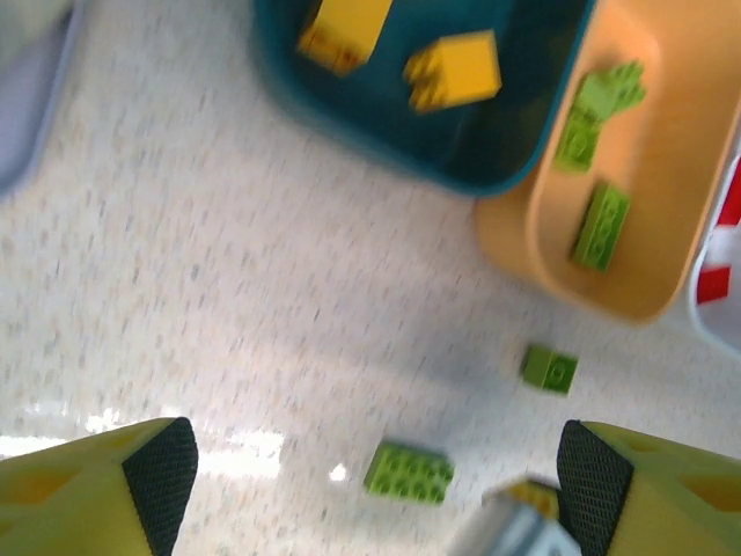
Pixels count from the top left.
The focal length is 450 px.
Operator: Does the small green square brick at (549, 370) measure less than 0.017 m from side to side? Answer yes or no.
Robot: No.
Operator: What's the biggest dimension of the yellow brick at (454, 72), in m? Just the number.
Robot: 0.05
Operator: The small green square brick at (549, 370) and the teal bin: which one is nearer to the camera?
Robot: teal bin
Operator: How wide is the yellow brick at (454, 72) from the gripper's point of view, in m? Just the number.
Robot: 0.04
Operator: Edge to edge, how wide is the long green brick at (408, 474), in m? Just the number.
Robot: 0.03
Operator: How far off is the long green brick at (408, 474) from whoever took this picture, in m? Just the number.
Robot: 0.30
